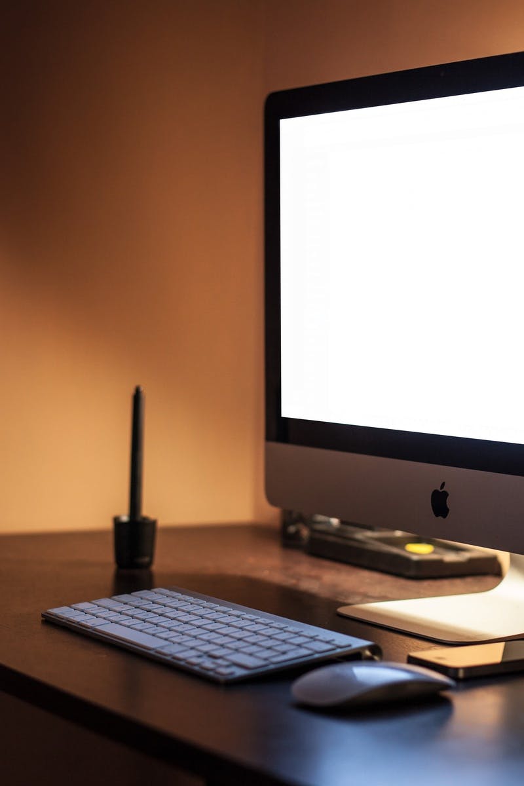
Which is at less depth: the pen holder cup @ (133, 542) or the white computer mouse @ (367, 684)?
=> The white computer mouse.
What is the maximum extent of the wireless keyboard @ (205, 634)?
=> 0.26 meters.
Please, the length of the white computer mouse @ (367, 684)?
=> 0.11 meters.
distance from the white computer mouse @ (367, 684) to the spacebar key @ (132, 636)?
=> 0.24 meters.
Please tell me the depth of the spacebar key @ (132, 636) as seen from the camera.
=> 1.24 meters.
